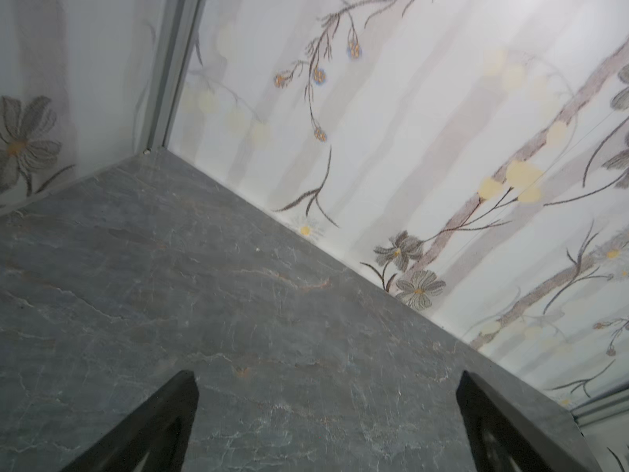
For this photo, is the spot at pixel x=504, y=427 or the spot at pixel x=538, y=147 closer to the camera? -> The spot at pixel x=504, y=427, by the look of it.
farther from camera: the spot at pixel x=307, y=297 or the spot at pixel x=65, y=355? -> The farther one is the spot at pixel x=307, y=297.
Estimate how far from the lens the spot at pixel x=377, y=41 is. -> Maybe 38.5 centimetres.
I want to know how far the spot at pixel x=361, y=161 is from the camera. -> 47.1 centimetres from the camera.
